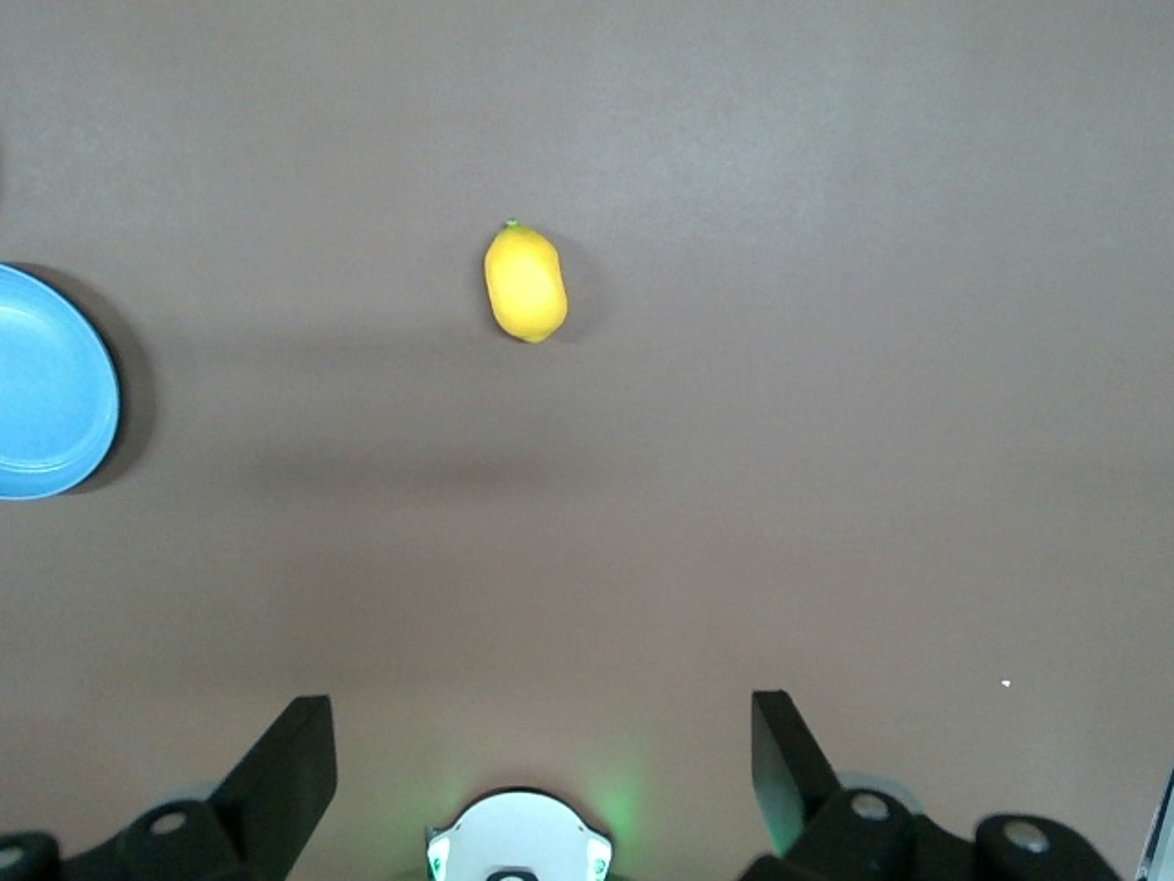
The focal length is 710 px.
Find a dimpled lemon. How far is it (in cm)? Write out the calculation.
Location: (523, 276)
Opposite edges: (511, 220), (537, 342)
Span in pixels = √((537 − 511)² + (342 − 220)²) = 125 px
Physical span ≈ 9.5 cm
Distance from the camera = focal length × physical span ÷ span in pixels = 710 × 9.5 ÷ 125 = 54.0 cm
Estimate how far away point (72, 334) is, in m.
0.57
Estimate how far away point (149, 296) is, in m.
0.58
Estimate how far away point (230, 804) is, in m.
0.11
